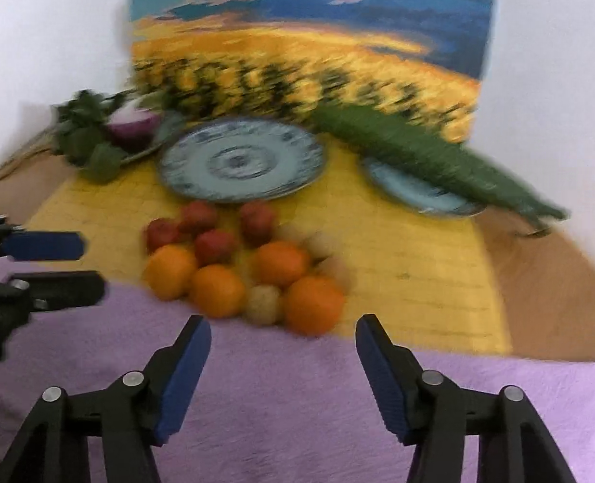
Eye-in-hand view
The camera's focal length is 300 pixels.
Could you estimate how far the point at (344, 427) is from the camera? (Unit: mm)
134 millimetres

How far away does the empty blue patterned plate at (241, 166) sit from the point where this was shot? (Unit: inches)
11.6 inches

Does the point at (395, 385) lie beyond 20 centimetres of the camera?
no

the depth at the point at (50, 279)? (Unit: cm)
10.1 centimetres

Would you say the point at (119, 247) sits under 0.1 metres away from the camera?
no

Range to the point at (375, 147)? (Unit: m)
0.285 metres

